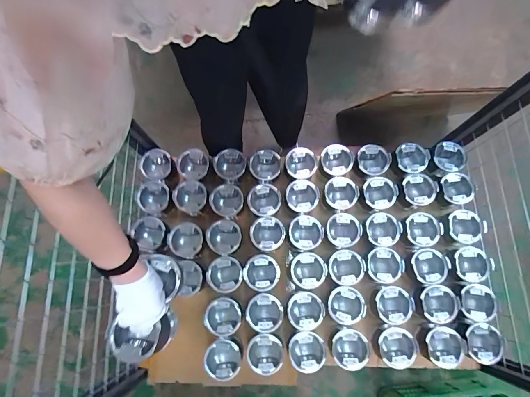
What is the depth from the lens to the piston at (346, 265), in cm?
86.6
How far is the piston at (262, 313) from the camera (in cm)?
84.5
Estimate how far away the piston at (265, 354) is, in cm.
82.0
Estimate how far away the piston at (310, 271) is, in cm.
86.2
